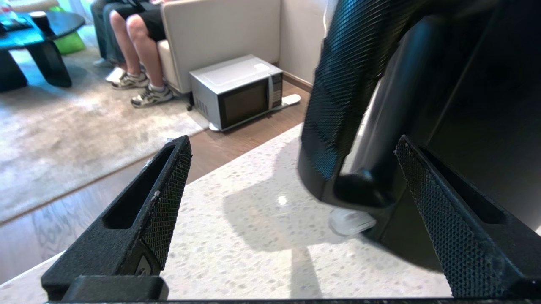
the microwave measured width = 2 ft
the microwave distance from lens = 5 ft
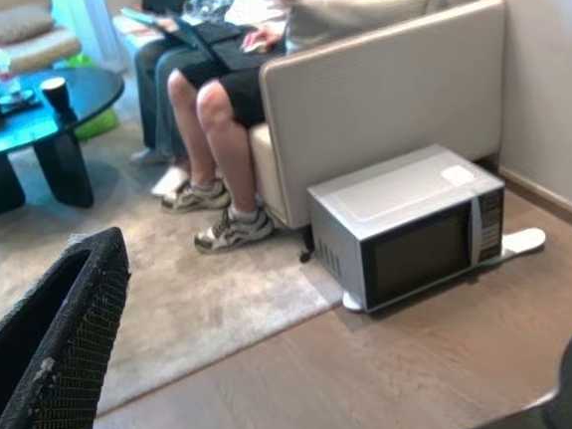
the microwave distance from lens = 6 ft
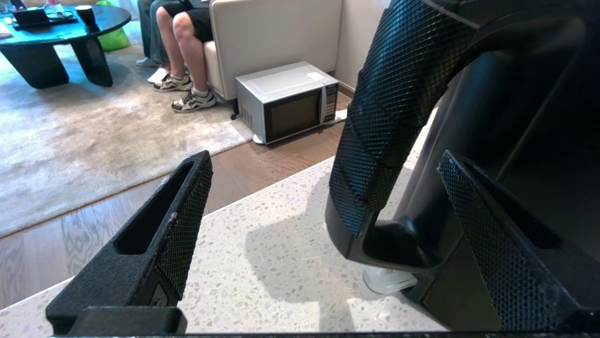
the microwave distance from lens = 5 ft
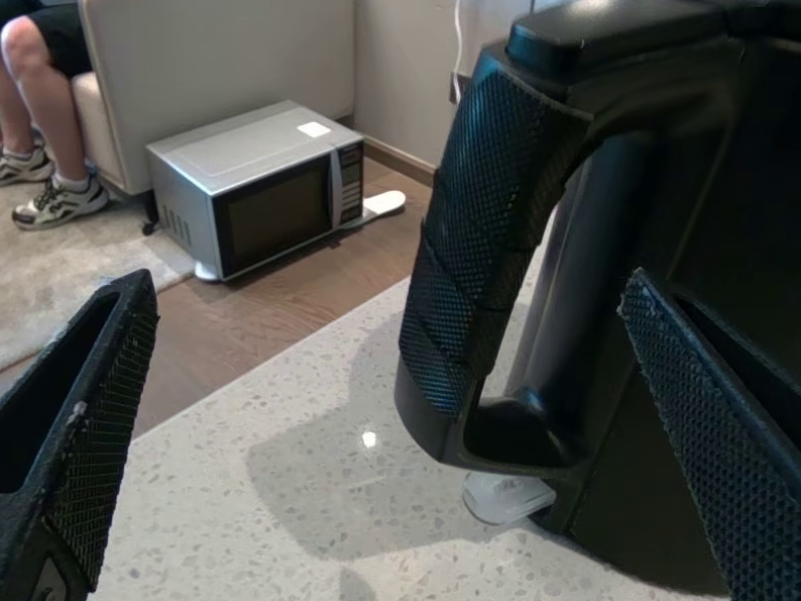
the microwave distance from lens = 5 ft
